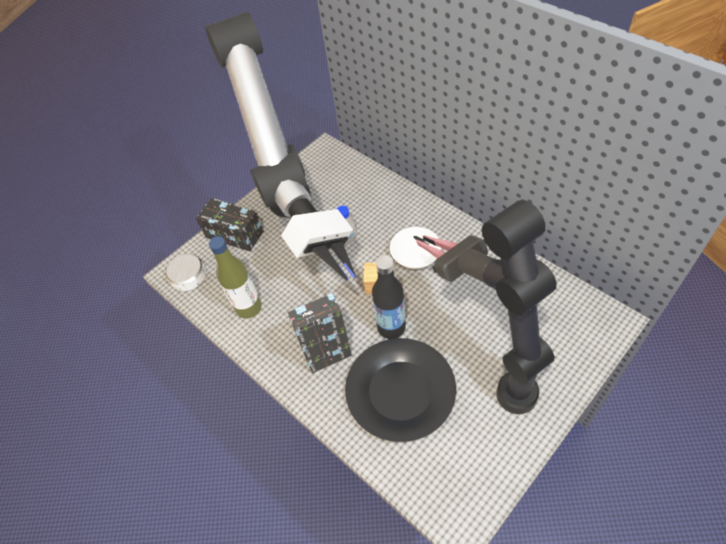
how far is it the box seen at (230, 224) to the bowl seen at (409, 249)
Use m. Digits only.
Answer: 0.41
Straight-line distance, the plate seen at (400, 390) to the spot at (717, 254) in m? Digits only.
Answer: 1.54
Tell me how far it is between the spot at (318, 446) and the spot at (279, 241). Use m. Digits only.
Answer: 0.79
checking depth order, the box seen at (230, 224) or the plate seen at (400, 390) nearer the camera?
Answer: plate
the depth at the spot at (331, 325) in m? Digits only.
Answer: 1.05
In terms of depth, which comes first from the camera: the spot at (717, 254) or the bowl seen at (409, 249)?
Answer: bowl seen at (409, 249)
